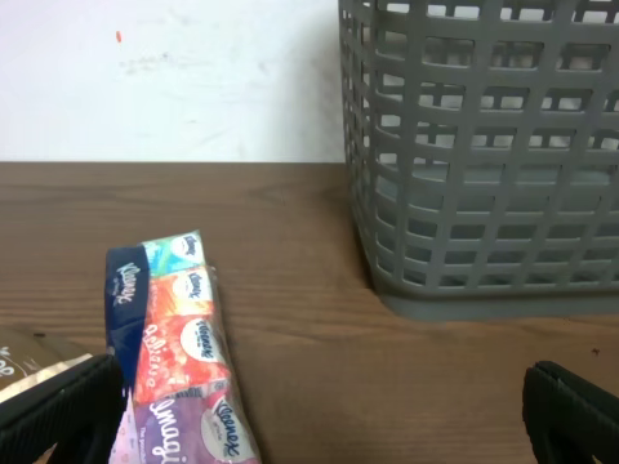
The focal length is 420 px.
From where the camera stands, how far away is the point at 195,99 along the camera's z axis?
1.885ft

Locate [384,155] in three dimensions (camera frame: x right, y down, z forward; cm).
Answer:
(5.1, -5.2, 28.1)

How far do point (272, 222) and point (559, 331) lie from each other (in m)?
0.300

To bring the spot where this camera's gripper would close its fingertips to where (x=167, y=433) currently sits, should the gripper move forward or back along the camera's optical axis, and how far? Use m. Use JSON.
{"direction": "forward", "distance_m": 0.103}

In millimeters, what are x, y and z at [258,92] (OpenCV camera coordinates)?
(-68, -190, 571)

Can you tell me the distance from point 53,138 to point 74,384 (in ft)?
2.063

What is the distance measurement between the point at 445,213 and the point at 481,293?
8.8 cm

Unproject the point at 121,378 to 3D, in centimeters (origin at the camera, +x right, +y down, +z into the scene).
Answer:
(-4.3, 3.4, 9.8)

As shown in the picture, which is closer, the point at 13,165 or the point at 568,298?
the point at 568,298

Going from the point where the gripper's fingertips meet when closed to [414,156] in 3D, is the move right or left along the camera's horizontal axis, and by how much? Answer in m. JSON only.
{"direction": "right", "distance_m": 0.061}

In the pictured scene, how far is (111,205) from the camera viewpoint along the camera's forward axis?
1.665 feet

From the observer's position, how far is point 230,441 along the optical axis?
19.9cm

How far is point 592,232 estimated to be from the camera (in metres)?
0.279

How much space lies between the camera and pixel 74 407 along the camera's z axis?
0.262ft

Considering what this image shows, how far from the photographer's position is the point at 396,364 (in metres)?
0.306

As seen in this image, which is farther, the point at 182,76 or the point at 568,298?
the point at 182,76

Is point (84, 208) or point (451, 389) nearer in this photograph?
point (451, 389)

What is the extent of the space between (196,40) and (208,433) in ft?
1.596

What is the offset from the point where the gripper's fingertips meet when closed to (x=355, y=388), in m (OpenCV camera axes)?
(0.029, 0.075, 0.194)

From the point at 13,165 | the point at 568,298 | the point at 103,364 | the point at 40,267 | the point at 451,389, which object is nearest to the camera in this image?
the point at 103,364

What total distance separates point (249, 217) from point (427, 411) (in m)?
0.294

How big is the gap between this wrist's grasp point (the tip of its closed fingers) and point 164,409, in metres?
0.146

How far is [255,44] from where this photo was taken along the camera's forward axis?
0.539m

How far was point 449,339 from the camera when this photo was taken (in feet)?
1.076

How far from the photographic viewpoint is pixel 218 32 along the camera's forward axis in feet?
1.743

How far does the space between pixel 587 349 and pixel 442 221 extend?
0.172 m

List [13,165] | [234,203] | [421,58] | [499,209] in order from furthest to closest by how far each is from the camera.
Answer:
[13,165] → [234,203] → [499,209] → [421,58]
